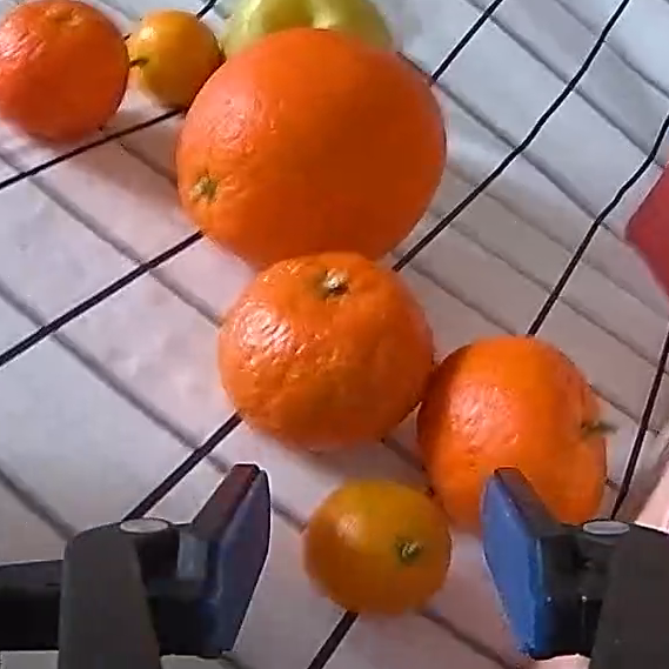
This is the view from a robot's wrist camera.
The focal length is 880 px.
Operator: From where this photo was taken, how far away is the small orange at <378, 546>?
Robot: Roughly 6.4 in from the viewpoint.
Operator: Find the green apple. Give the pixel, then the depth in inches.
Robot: <308, 5>, 10.9 in
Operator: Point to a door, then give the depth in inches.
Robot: I can't answer that: there isn't a door in the photo.
